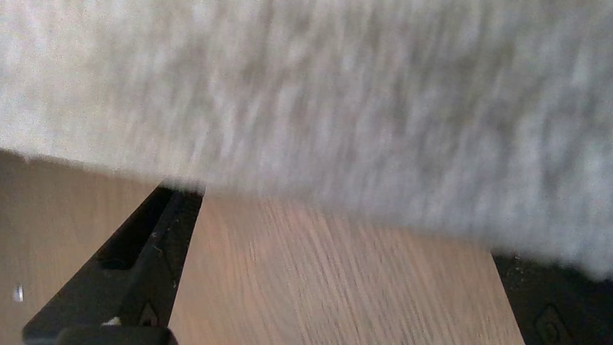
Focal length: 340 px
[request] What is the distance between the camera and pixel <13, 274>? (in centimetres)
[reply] 38.7 centimetres
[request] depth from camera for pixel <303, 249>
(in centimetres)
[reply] 23.2 centimetres
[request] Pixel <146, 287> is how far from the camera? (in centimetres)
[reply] 7.3 centimetres
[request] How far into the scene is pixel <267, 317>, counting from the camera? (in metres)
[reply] 0.246 metres
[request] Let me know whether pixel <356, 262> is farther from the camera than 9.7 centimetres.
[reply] yes
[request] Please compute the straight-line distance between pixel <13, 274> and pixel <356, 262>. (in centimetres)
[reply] 41.0 centimetres
